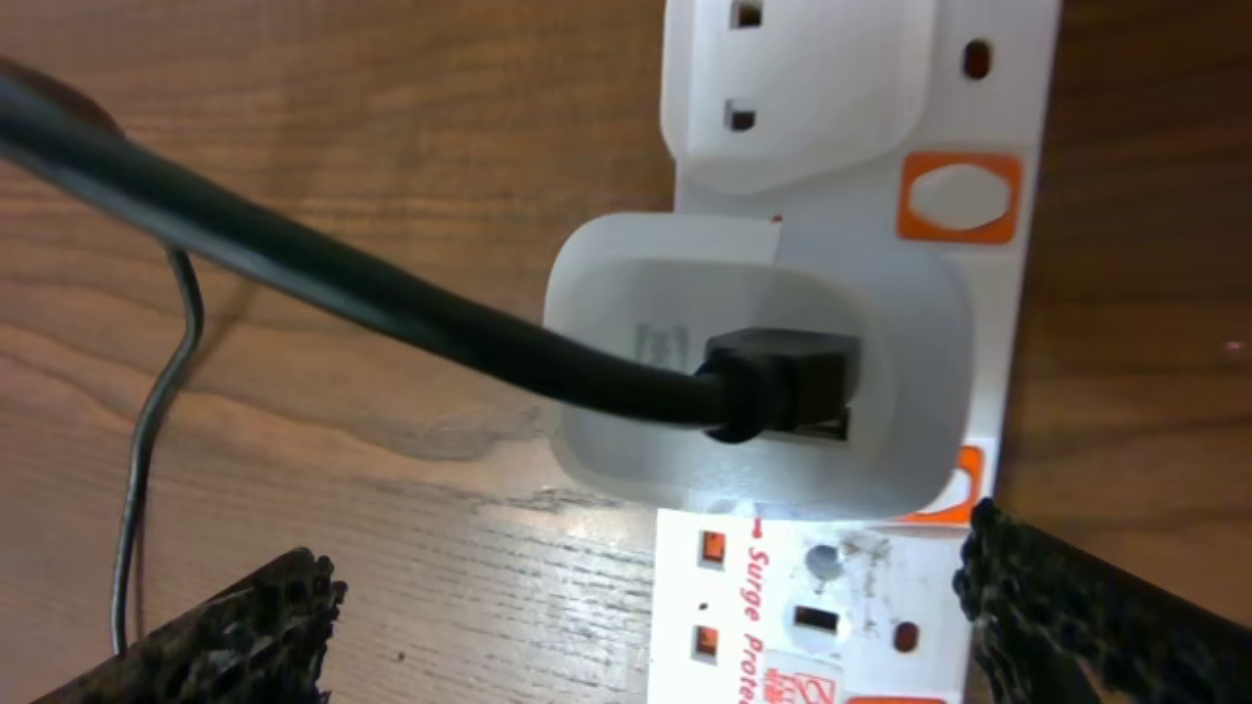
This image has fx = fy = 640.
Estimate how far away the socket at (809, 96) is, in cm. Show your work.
True size ≈ 4.7 cm
Edge pixels: (662, 96), (926, 96)
Apparent size = 926 - 662 = 264 px
Distance from the camera = focal length * true size / apparent size = 640 * 4.7 / 264 = 11.4 cm
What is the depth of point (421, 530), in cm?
19.5
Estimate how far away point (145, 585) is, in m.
0.244
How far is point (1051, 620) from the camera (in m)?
0.073
